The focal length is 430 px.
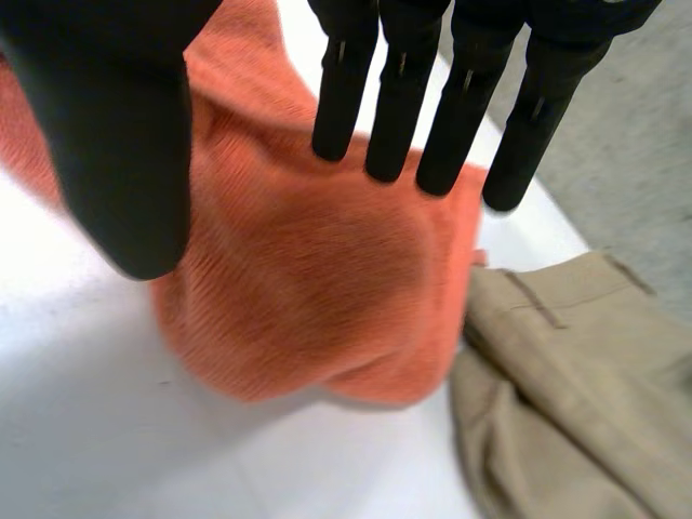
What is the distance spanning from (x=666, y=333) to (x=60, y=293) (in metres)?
0.349

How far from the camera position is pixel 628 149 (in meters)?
0.508

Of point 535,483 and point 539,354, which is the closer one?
point 535,483

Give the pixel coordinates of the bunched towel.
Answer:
(314, 281)

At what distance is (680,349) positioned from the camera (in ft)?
0.889

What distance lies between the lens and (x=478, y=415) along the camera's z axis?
0.703ft

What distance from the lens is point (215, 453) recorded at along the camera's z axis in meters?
0.156

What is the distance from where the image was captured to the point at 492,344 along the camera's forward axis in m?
0.240

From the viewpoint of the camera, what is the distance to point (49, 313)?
152 millimetres

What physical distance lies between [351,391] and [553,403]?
0.101 m

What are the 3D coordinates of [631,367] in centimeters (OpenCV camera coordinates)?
(15.5, 5.9, 22.6)

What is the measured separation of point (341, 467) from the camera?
0.588ft

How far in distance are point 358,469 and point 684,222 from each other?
20.41 inches

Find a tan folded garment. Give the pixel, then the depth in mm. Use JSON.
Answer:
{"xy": [572, 380], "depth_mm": 209}

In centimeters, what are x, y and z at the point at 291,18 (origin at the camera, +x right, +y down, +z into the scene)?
(-5.0, -23.6, 42.1)

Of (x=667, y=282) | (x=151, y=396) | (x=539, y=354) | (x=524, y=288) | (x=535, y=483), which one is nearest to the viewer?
(x=151, y=396)

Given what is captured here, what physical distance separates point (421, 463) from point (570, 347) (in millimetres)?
102

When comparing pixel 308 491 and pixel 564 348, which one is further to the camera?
pixel 564 348

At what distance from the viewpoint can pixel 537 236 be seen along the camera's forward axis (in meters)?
0.461
